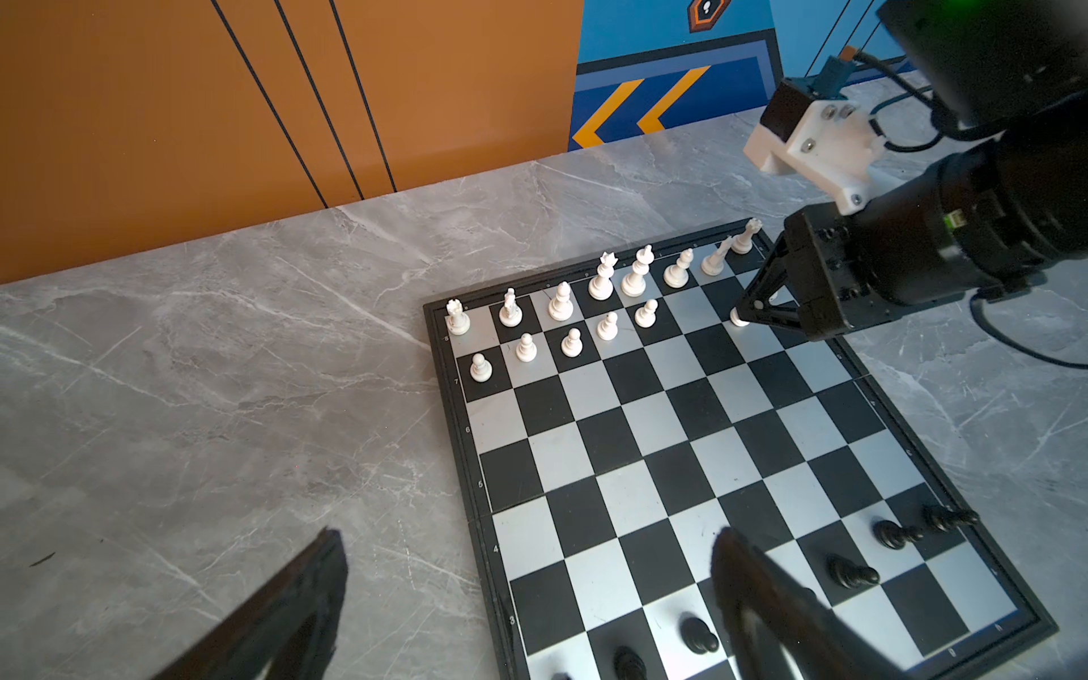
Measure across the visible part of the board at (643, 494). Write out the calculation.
Physical span ≈ 31.6 cm
Edge pixels: (471, 532), (916, 436)
Span in the image = √((916 − 471)² + (532 − 436)²) = 455 px
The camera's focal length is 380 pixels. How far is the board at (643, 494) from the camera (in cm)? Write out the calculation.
Depth = focal length × physical span ÷ span in the image = 380 × 31.6 ÷ 455 = 26.4 cm
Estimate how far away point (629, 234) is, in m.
0.378
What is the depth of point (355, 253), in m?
0.360
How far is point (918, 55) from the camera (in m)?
0.145
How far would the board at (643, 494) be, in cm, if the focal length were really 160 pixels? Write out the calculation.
Depth = focal length × physical span ÷ span in the image = 160 × 31.6 ÷ 455 = 11.1 cm
